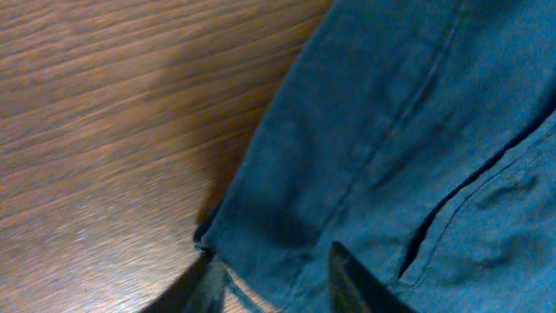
depth from camera for the blue fabric at [398, 166]
Tell me briefly.
Answer:
It's about 13.1 cm away.
Work out how much the end effector should move sideways and vertically to point at the blue fabric at [398, 166]. Tell me briefly.
Answer:
5.6 cm right and 1.1 cm up, roughly.
